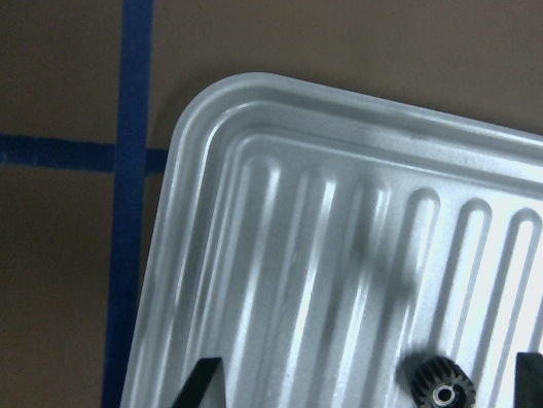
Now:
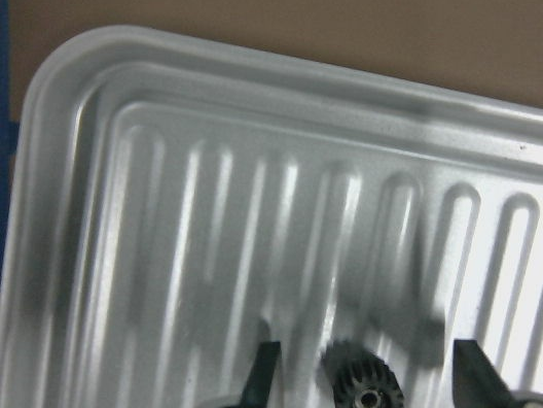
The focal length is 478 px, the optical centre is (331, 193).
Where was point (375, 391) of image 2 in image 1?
[451, 387]
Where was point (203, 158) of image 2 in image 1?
[310, 183]
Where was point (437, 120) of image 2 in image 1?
[507, 154]
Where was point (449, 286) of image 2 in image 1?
[512, 298]
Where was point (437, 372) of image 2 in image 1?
[498, 373]
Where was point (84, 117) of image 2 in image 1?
[212, 147]
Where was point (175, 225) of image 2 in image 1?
[283, 240]
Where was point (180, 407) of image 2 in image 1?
[279, 398]
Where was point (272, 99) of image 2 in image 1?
[370, 134]
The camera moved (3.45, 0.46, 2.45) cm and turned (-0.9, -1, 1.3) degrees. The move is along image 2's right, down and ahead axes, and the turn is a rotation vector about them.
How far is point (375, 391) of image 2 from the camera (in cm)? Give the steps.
In image 1: (451, 387)
Lens distortion: small
With the camera's turn undone = (451, 387) rotated by (0.9, 1, -1.3) degrees = (463, 376)
Parallax in x = 463 − 375 = 88 px
Pixels from centre = 463 − 331 = 132 px
Depth = (focal length × move right − pixels from centre × move ahead) ÷ parallax = (478 × 3.45 − 132 × 2.45) ÷ 88 = (1649.1 − 323.4) ÷ 88 = 1325.7 ÷ 88 = 15.1 cm
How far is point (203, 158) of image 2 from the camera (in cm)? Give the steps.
In image 1: (310, 183)
Lens distortion: small
With the camera's turn undone = (310, 183) rotated by (0.9, 1, -1.3) degrees = (318, 176)
Parallax in x = 318 − 203 = 115 px
Pixels from centre = 318 − 331 = -13 px
Depth = (focal length × move right − pixels from centre × move ahead) ÷ parallax = (478 × 3.45 − (-13) × 2.45) ÷ 115 = (1649.1 − (-31.85)) ÷ 115 = 1680.95 ÷ 115 = 14.6 cm
